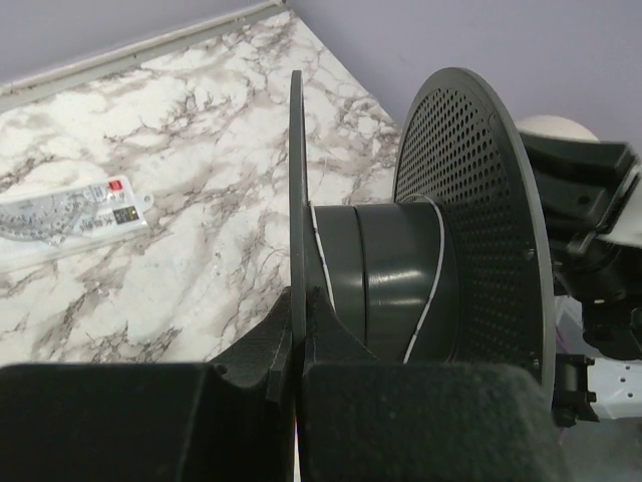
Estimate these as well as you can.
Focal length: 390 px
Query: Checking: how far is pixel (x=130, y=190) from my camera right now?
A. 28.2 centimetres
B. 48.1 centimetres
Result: B
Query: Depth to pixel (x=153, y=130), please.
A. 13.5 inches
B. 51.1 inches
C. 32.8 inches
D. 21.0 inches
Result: D
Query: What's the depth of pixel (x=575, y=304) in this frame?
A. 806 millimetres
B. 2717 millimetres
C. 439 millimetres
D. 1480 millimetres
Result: A
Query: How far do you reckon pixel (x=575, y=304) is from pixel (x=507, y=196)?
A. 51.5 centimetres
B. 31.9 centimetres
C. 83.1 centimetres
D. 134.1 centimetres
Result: C
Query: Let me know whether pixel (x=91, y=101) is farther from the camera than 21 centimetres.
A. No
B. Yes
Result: B
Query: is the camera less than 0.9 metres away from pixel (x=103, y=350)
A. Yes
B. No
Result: A
